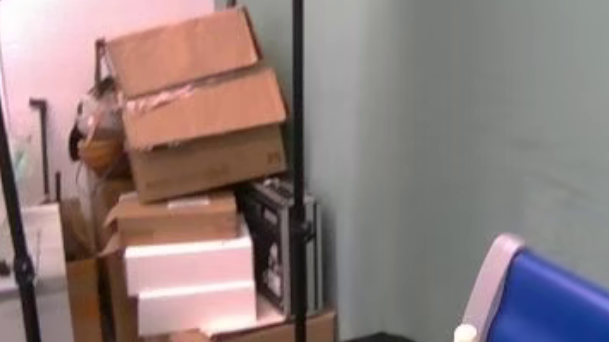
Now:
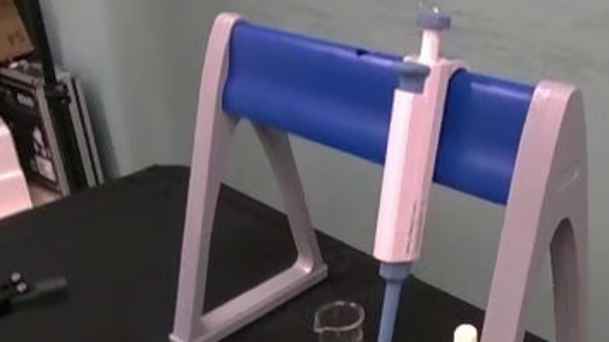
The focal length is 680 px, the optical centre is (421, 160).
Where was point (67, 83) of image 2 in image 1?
[310, 210]
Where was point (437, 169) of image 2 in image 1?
out of view
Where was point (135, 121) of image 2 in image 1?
[362, 253]
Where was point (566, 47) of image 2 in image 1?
out of view
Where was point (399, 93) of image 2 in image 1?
out of view
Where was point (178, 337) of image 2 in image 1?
out of view
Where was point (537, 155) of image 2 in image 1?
out of view
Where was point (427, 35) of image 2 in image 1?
out of view
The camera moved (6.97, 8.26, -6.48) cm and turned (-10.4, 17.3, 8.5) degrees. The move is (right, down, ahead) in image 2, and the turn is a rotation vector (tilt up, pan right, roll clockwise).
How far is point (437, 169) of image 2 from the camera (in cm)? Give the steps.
Same point in image 1: out of view, so can't triangulate
Estimated depth ≈ 40.6 cm
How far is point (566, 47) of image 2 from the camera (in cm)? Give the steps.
Same point in image 1: out of view, so can't triangulate
Estimated depth ≈ 79.1 cm
